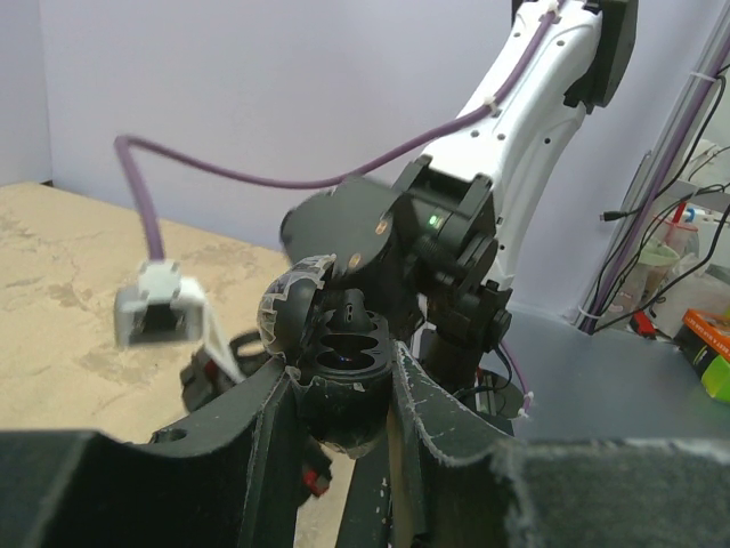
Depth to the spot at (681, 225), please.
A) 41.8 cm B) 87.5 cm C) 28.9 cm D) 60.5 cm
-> B) 87.5 cm
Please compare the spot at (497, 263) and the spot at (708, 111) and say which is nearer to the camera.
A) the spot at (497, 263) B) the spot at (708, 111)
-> A) the spot at (497, 263)
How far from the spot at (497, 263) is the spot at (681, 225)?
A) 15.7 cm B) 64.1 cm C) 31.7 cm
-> B) 64.1 cm
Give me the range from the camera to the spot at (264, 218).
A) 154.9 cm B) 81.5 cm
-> B) 81.5 cm
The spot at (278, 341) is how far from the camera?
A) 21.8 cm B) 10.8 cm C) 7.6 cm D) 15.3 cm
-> B) 10.8 cm
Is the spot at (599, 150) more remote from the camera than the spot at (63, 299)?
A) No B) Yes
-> B) Yes
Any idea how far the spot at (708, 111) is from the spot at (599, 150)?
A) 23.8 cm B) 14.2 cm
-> B) 14.2 cm
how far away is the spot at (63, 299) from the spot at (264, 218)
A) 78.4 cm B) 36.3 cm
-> B) 36.3 cm
